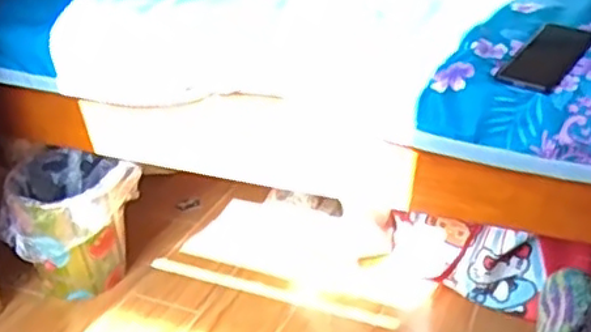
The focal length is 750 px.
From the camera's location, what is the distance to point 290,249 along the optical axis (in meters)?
1.568

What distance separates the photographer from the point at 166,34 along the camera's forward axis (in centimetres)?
129.2

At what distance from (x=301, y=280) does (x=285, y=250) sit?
7.9 cm

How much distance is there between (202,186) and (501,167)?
952 mm

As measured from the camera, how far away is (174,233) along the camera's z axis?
1624 mm

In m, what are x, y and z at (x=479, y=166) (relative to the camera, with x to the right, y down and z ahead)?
(0.260, 0.001, 1.088)

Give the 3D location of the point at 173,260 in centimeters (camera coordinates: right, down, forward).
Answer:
(-25.0, 19.4, 154.1)

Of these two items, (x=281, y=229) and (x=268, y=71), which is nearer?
(x=268, y=71)

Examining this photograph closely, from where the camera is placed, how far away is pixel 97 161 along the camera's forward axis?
1492 mm

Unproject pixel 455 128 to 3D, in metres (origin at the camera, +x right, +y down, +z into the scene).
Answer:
(0.219, -0.051, 1.049)

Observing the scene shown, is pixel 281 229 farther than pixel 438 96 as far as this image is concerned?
Yes

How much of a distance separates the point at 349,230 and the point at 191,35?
21.03 inches

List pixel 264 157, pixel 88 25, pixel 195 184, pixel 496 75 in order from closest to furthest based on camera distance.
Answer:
pixel 496 75
pixel 88 25
pixel 264 157
pixel 195 184

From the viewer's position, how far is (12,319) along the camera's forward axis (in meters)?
1.392

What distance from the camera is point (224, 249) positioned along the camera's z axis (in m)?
1.584

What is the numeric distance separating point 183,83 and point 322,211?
0.454m

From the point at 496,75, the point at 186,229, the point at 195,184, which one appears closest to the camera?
the point at 496,75

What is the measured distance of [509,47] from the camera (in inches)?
42.73

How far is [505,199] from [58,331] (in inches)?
31.89

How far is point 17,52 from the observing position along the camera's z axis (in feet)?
4.334

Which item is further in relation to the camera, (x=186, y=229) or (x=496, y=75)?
(x=186, y=229)

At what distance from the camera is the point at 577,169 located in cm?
101.6

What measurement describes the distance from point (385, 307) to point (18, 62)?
0.807 m
